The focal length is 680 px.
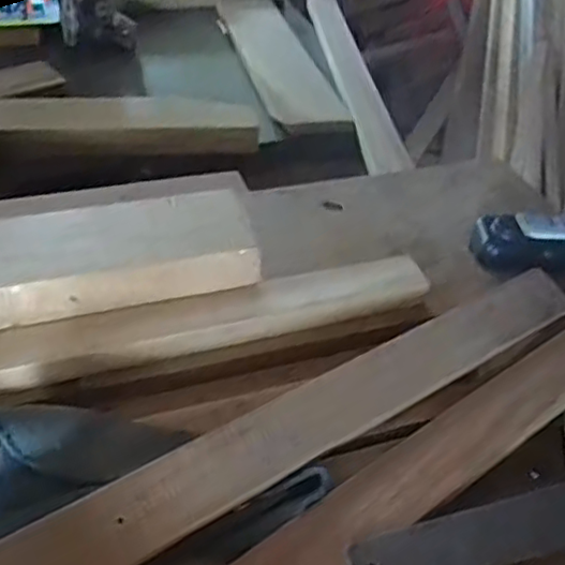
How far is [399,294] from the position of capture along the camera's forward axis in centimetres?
48.9

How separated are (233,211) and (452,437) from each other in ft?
0.679

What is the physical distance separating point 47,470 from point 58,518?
5.3cm

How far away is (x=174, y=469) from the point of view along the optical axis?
1.143 ft

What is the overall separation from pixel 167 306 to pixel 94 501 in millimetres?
156

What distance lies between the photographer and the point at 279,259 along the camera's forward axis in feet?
1.749

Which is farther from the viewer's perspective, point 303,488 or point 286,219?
point 286,219

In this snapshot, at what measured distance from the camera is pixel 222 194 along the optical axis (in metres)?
0.491

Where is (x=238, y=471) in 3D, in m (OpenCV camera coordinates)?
(-0.023, 0.100, 0.360)

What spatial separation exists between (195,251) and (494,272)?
0.237m

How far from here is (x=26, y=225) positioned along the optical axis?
44.9 cm

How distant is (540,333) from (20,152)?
53.9 centimetres

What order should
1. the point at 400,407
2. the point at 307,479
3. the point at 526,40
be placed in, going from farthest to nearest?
1. the point at 526,40
2. the point at 400,407
3. the point at 307,479

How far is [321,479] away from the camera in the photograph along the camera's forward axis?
0.367 m

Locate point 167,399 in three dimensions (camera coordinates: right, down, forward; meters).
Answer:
(-0.073, 0.074, 0.430)

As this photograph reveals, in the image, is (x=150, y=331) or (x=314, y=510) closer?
(x=314, y=510)

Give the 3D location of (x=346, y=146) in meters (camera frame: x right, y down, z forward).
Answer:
(0.076, -0.160, 0.803)

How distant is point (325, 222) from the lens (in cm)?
57.2

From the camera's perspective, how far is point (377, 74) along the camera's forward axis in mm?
2438

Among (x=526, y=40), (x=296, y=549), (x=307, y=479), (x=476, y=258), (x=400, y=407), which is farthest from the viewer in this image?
(x=526, y=40)

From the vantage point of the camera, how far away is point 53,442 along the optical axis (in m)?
0.370

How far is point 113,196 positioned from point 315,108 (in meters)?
0.315

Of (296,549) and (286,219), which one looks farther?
(286,219)
